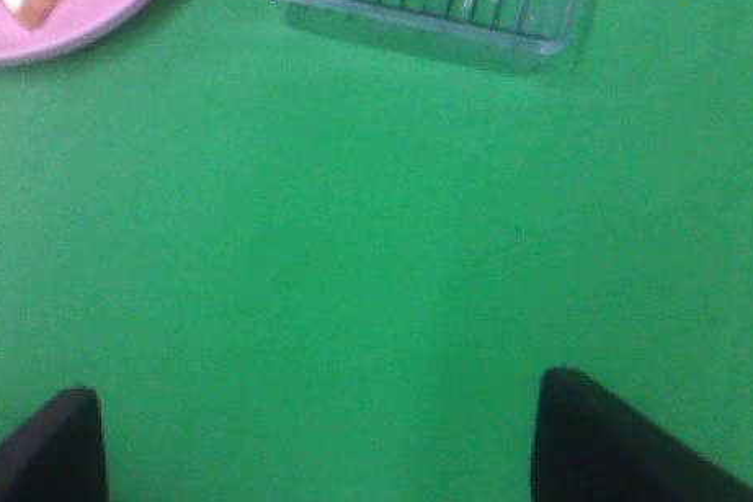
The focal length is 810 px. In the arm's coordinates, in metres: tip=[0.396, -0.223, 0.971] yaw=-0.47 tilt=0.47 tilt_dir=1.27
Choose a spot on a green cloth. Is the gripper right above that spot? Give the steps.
Green cloth: at (314, 255)
Spot straight below the gripper: (337, 353)
Gap right in the image ≈ -0.011 m
Gap up in the image ≈ 0.043 m
Image right, in the arm's axes = (cos(yaw), sin(yaw)) = (cos(-0.47), sin(-0.47)) = (0.892, -0.453)
Image up, in the arm's axes = (-sin(yaw), cos(yaw)) = (0.453, 0.892)
Move = gap right × image right + gap up × image up = -0.011 × (0.892, -0.453) + 0.043 × (0.453, 0.892) = (0.010, 0.043) m
Goal = tip + move = (0.396, -0.223) + (0.010, 0.043) = (0.406, -0.180) m
Length of the move = √(0.010² + 0.043²) = 0.044 m
Lined up (within 0.02 m)? 0.044 ≥ 0.02, so no
